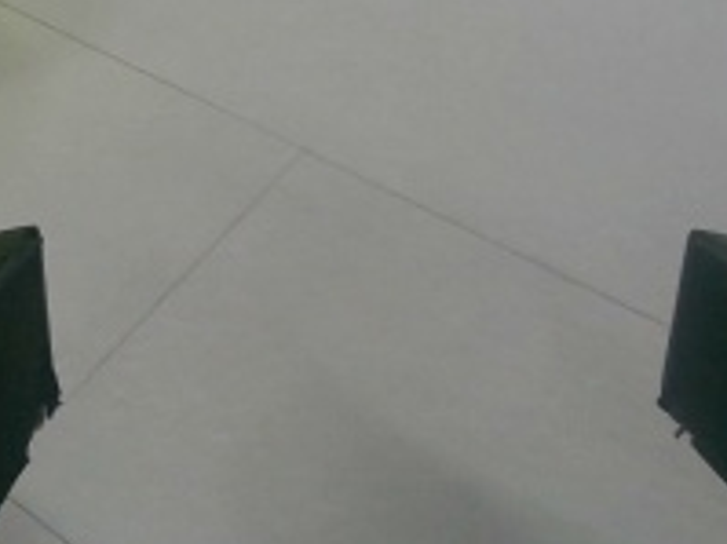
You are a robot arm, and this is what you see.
the camera and the point at (34, 180) less than 100 mm apart? Format: JSON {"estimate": false}
please estimate depth for the point at (60, 487)
Report lengths in millimetres. Format: JSON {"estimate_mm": 127}
In terms of distance from the camera, does the point at (432, 191) exceed the point at (60, 534)? Format: JSON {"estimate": true}
Using depth, how far is the point at (626, 56) from the point at (169, 377)? Report lengths in millimetres. Format: JSON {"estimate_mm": 141}
